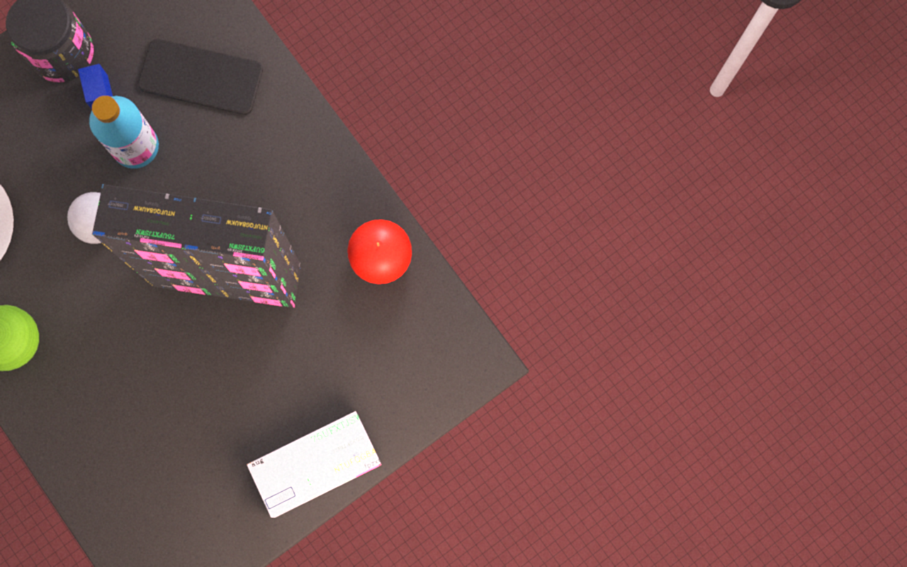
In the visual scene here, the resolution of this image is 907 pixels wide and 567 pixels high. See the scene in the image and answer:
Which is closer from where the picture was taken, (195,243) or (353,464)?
(195,243)

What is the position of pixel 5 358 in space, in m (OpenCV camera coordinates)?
(-0.543, 0.091, 1.532)

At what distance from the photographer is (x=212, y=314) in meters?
1.61

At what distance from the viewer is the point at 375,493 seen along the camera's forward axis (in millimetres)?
2328

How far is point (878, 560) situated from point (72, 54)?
1652mm

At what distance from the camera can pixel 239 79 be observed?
166.0 centimetres

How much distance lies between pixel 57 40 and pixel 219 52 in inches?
8.20

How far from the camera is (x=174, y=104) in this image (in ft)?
5.45

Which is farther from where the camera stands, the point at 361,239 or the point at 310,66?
the point at 310,66

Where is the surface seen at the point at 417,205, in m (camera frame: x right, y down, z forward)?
(-0.069, -0.151, 2.434)

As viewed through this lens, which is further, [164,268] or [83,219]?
[83,219]

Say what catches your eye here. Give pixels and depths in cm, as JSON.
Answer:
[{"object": "box", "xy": [199, 244], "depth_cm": 132.6}]

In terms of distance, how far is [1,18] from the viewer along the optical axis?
249.7 cm

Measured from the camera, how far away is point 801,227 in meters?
2.43

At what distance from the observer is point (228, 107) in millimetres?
1652

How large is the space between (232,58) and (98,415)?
493mm

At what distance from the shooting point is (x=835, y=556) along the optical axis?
7.597ft

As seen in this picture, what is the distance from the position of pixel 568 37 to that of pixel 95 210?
3.996ft
